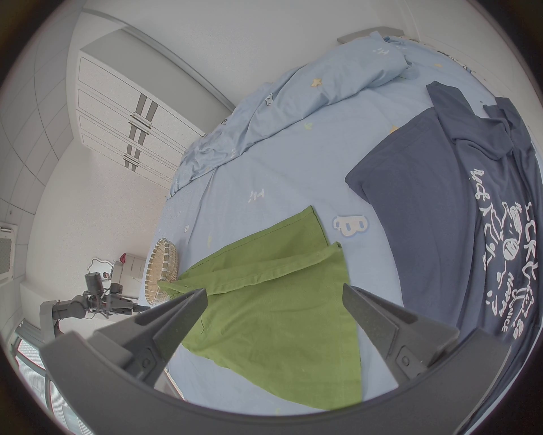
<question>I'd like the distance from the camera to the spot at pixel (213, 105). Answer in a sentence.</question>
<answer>In camera coordinates, the spot at pixel (213, 105) has a depth of 114.3 cm.</answer>
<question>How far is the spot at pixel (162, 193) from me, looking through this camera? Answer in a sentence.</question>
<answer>The range from the camera to the spot at pixel (162, 193) is 211.5 cm.</answer>
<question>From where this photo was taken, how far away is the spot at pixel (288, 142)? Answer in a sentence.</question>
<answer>Measured from the camera, the spot at pixel (288, 142) is 36.6 cm away.</answer>
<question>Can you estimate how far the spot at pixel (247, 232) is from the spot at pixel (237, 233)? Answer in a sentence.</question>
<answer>Measured in 3D, the distance from the spot at pixel (237, 233) to the spot at pixel (247, 232) is 3.3 cm.</answer>
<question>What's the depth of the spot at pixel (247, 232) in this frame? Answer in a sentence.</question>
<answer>In camera coordinates, the spot at pixel (247, 232) has a depth of 32.7 cm.</answer>
